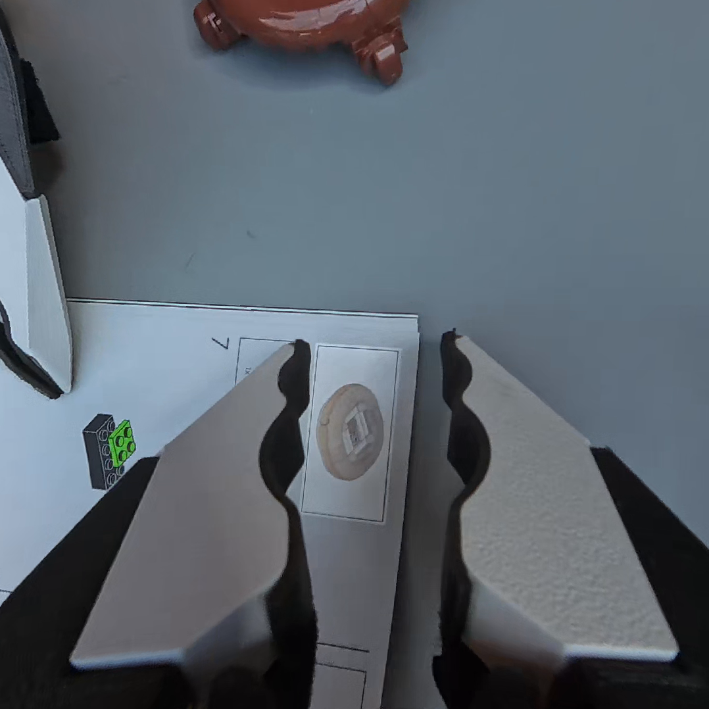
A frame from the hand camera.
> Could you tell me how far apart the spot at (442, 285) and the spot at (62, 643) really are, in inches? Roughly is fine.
5 inches
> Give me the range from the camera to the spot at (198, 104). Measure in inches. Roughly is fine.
Roughly 8 inches from the viewpoint.
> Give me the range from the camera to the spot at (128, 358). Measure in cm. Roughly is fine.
Maybe 19 centimeters.
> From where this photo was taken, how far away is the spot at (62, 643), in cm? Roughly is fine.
6 centimeters, roughly.
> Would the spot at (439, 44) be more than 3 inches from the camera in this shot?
Yes
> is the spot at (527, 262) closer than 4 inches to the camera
No
